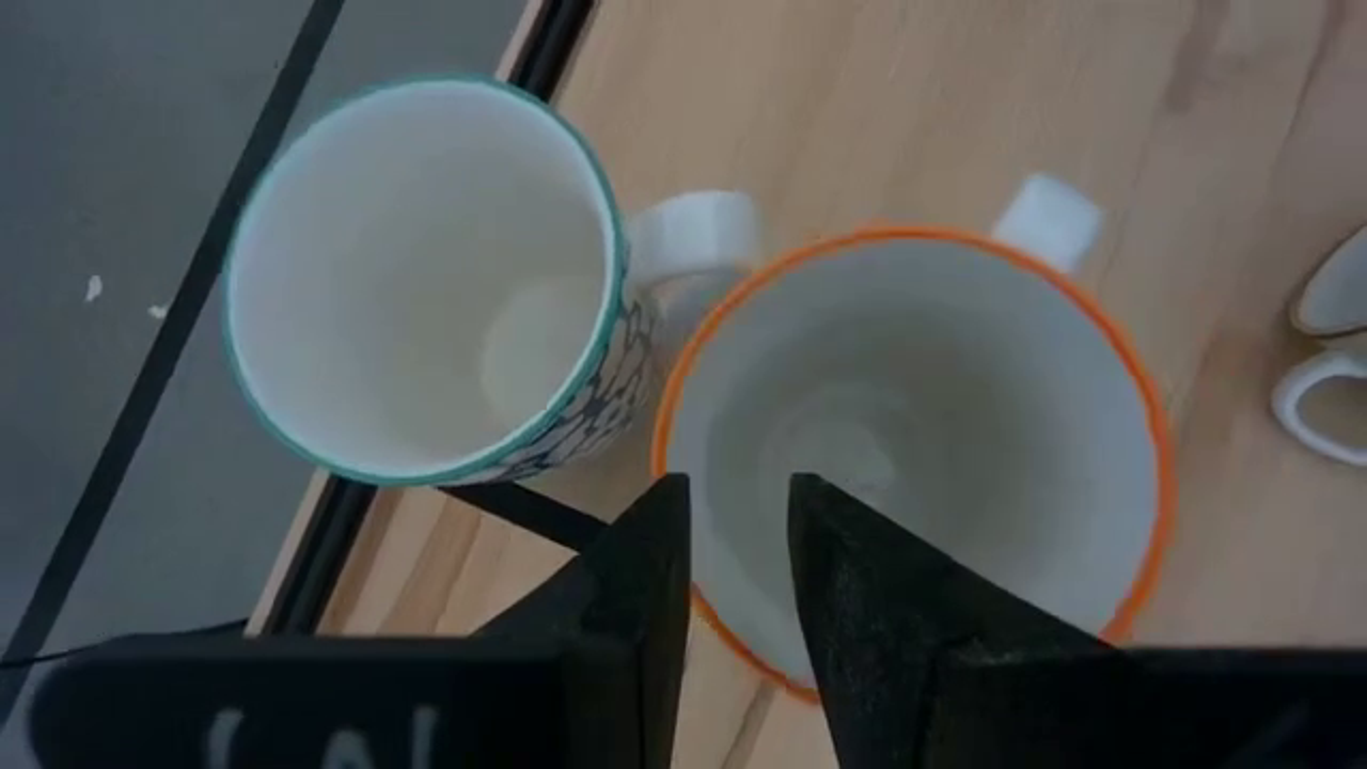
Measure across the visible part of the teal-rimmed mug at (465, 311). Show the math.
Physical size ≈ 7.7 cm
Edge pixels: (385, 483), (557, 115)
Size in the image = sqrt((557 - 385)^2 + (483 - 115)^2) = 406 px
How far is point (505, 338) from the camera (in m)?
0.177
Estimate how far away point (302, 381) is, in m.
0.138
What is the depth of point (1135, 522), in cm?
11.1
